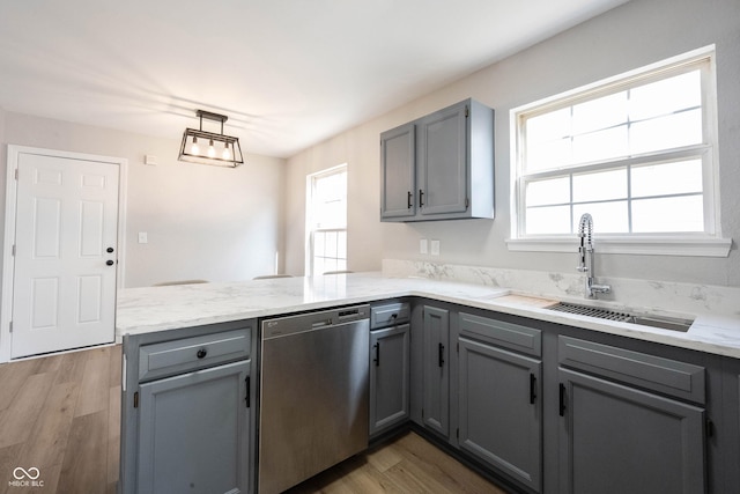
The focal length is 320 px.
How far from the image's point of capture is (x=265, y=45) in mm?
2102

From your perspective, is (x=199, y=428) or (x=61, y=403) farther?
(x=61, y=403)

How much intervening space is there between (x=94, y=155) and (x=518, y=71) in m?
4.30

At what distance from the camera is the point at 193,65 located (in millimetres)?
2324

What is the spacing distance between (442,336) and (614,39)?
1892 millimetres

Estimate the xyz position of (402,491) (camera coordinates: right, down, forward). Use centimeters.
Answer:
(17, 122, 160)

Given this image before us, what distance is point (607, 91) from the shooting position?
1848 mm

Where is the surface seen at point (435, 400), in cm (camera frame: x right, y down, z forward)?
(39, 92, 191)

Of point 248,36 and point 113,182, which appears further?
point 113,182

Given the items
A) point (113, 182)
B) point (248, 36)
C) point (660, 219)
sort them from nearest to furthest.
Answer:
point (660, 219) < point (248, 36) < point (113, 182)

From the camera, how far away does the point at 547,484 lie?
1405 mm

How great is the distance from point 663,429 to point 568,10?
2053 millimetres

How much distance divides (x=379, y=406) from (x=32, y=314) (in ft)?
12.5

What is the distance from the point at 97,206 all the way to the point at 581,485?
4.73 metres

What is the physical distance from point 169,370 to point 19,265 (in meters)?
3.42

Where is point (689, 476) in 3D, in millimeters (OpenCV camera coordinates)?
(1055, 755, 1051)

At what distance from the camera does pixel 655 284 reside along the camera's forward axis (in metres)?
1.58

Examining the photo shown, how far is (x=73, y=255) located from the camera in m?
3.44

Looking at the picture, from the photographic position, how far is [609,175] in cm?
183

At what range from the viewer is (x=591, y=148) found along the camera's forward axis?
1.90 m

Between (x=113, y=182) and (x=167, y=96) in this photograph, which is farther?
(x=113, y=182)

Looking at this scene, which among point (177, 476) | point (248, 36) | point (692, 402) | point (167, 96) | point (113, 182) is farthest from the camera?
point (113, 182)

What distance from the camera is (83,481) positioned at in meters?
1.61
